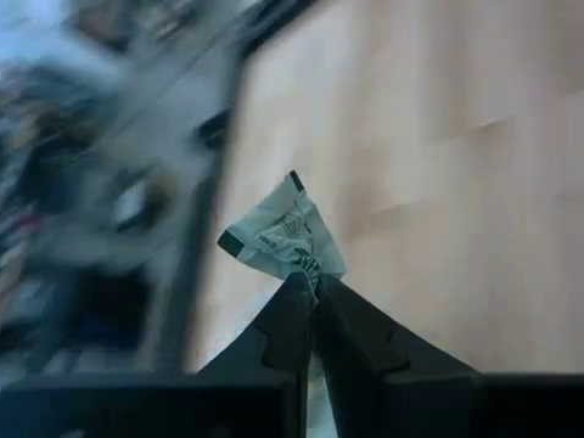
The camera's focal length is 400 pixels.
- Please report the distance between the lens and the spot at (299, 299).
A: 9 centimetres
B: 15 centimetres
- A: 9 centimetres
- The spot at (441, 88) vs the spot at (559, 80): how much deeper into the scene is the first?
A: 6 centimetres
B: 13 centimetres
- A: 6 centimetres
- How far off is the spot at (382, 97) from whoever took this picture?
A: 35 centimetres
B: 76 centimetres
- A: 35 centimetres
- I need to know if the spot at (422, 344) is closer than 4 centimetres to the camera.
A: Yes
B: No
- B: No
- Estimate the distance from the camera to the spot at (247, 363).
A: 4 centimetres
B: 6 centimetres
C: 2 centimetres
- B: 6 centimetres
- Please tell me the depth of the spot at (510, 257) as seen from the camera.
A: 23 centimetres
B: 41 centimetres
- A: 23 centimetres
